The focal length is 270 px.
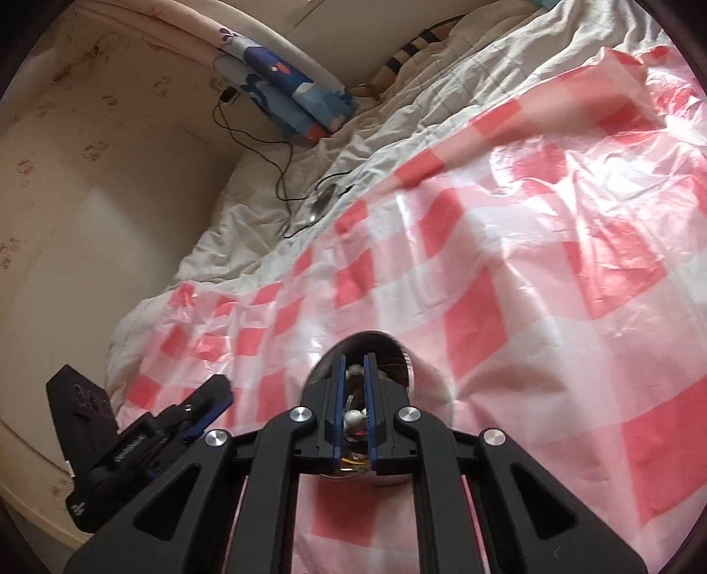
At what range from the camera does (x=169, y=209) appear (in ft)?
2.56

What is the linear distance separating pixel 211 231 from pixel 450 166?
614 mm

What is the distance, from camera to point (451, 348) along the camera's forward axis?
172 millimetres

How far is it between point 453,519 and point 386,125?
60.8 cm

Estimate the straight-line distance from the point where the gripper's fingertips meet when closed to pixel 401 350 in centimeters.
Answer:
3.3

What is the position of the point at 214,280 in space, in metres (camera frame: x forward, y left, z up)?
(0.577, 0.330, 0.039)

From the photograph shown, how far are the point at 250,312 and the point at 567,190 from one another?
46.8cm

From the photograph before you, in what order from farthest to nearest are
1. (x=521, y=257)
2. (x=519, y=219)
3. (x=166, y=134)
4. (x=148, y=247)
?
(x=166, y=134)
(x=148, y=247)
(x=519, y=219)
(x=521, y=257)

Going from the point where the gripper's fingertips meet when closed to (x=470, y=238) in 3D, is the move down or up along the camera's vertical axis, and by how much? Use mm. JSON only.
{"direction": "up", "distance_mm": 77}

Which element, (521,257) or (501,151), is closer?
(521,257)

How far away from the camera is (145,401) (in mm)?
327

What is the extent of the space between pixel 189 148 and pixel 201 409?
1195 millimetres

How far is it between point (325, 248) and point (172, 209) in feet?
2.57

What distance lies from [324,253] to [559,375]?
1.066 feet

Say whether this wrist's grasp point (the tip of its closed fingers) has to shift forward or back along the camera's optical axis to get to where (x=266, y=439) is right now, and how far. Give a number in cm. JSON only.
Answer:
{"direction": "back", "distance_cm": 6.4}

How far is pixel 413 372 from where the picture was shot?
0.447ft

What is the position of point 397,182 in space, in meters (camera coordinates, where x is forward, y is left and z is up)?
(0.308, -0.051, 0.139)

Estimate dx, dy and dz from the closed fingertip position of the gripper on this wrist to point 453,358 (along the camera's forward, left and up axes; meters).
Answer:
(0.037, -0.063, -0.004)

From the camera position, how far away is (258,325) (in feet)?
1.39

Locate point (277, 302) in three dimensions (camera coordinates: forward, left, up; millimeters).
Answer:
(427, 125, -10)

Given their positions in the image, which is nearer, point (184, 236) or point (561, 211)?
point (561, 211)

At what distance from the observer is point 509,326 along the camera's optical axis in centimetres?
12.4

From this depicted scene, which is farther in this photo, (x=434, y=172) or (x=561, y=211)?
(x=434, y=172)

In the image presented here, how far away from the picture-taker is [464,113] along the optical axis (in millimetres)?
339

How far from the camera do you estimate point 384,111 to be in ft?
1.78

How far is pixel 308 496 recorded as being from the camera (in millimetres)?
172

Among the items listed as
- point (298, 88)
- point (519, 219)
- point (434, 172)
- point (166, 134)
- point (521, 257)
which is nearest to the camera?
point (521, 257)
